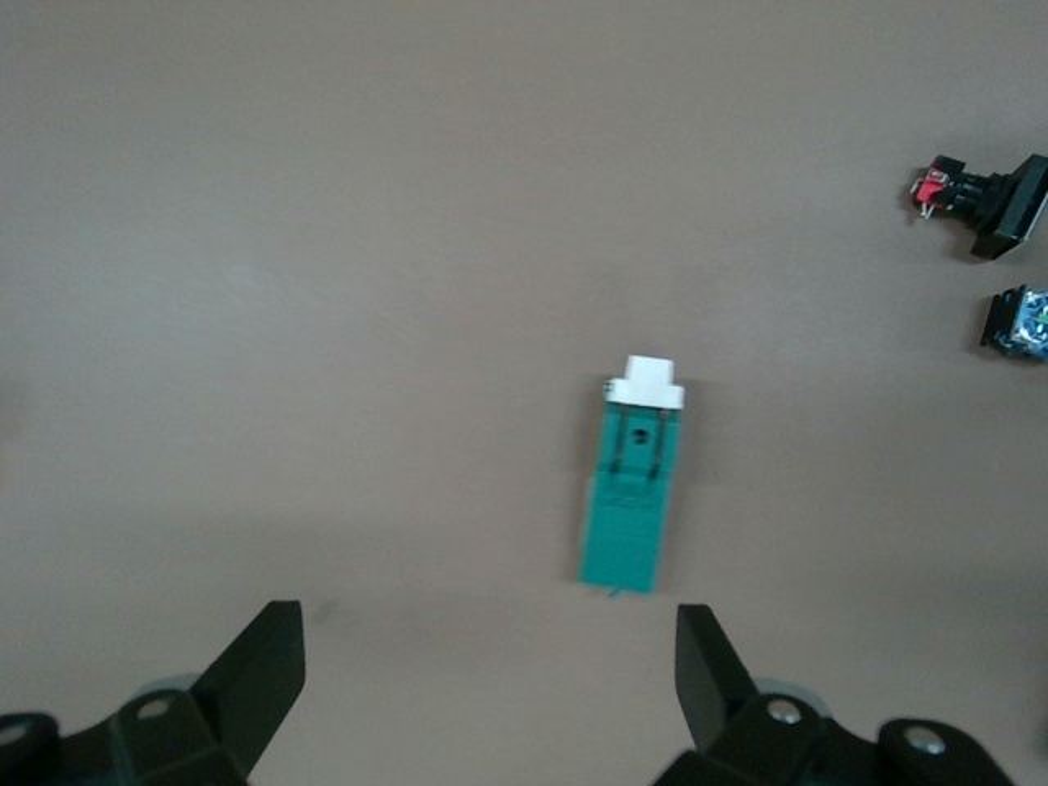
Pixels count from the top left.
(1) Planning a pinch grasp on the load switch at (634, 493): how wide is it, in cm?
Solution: 4.4 centimeters.
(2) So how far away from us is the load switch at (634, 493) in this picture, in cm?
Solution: 35.9 centimeters.
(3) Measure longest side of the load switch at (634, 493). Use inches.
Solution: 5.3 inches.
